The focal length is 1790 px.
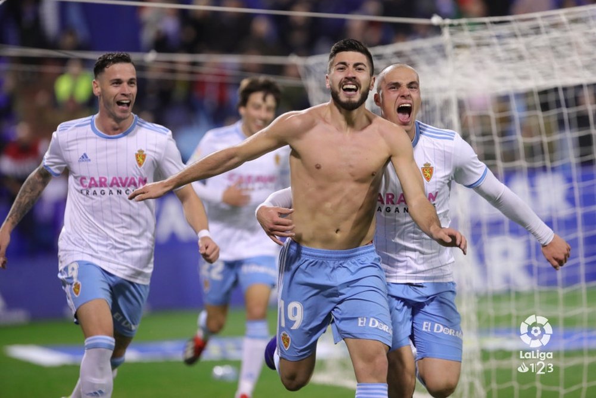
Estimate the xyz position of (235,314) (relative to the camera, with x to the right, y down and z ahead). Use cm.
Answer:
(-102, 188, 2936)

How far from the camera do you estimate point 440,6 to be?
37.5 m

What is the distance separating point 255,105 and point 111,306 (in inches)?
184

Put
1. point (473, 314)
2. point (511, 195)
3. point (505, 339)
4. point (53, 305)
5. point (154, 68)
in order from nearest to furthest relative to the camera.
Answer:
point (511, 195) < point (473, 314) < point (505, 339) < point (53, 305) < point (154, 68)

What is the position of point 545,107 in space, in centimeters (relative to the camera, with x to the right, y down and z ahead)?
(408, -151, 2955)

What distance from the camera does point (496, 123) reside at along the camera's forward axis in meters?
28.1

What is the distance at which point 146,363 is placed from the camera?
68.3 feet

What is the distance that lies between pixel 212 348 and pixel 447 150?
36.6 feet

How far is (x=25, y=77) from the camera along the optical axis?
104ft

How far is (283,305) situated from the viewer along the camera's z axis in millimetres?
11602

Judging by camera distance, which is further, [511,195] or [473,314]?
[473,314]

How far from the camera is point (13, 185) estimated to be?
2869 centimetres

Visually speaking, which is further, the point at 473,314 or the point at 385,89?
the point at 473,314

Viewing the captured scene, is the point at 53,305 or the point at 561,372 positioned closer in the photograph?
the point at 561,372

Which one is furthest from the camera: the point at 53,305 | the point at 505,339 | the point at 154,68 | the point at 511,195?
the point at 154,68

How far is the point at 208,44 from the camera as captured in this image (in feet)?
114

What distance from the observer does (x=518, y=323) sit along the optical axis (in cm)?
2403

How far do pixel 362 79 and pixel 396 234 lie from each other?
1.64 m

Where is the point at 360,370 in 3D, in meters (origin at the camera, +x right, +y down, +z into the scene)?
(0.37, 1.01, 10.57)

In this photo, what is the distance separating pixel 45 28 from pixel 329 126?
2200cm

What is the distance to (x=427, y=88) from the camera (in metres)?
17.7

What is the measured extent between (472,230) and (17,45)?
898cm

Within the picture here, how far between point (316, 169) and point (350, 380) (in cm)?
763
